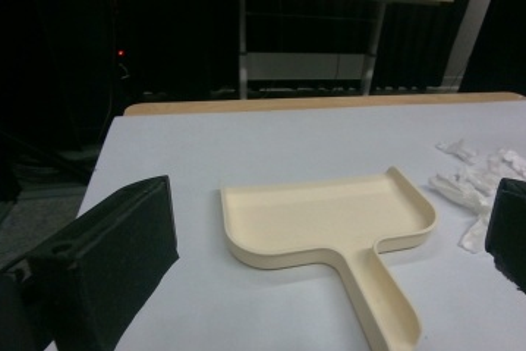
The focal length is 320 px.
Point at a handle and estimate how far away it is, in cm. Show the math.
Position in the image: (394, 306)
Edge pixels: (356, 312), (400, 292)
Size in the image = √((400 − 356)² + (312 − 292)²) = 48 px
Physical size ≈ 3.0 cm
Distance from the camera = focal length × physical size / size in the image = 320 × 3.0 / 48 = 20.0 cm
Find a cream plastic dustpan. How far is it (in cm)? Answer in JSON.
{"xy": [333, 222], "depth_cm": 26.8}
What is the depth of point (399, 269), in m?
0.23
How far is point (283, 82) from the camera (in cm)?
193.9
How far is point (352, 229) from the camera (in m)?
0.26
